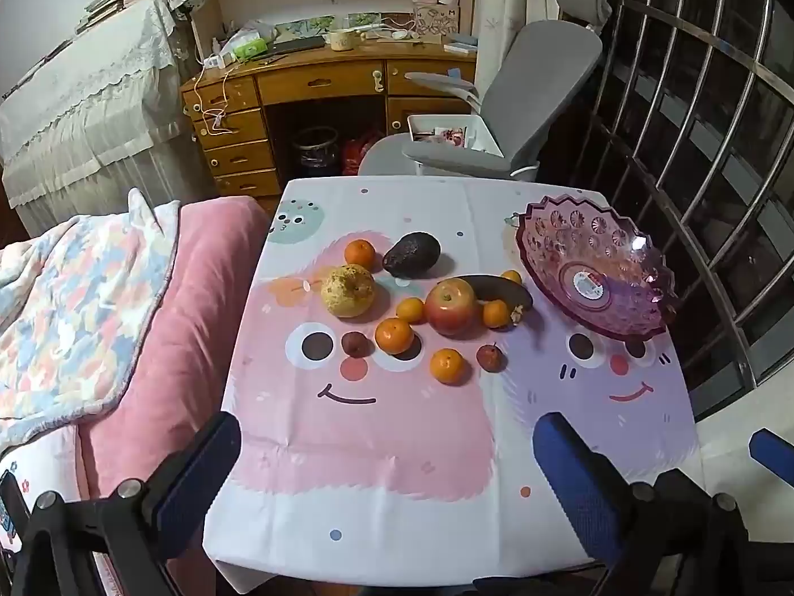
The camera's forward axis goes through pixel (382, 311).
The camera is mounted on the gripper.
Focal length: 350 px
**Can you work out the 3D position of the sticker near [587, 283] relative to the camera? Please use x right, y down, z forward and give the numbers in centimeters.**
(31.8, -5.2, 47.3)

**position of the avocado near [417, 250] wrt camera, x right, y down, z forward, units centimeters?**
(4.7, -8.9, 46.0)

